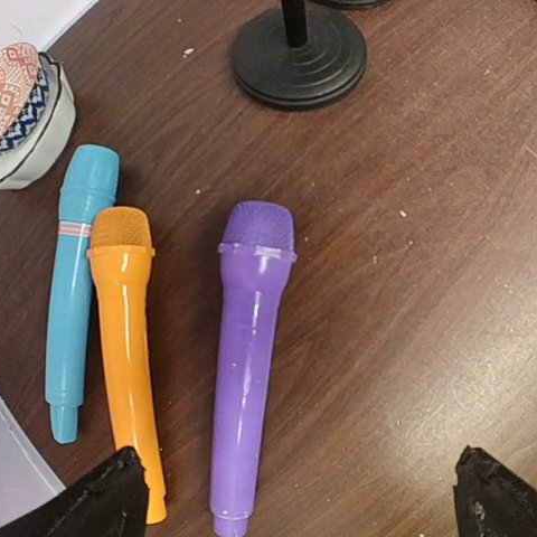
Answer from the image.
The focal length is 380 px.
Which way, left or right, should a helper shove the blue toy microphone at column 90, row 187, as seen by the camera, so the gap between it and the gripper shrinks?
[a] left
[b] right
b
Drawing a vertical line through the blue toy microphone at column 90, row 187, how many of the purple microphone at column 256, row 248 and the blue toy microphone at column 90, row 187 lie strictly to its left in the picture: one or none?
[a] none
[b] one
a
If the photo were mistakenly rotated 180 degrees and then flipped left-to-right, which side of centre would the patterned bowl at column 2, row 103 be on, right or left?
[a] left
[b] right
a
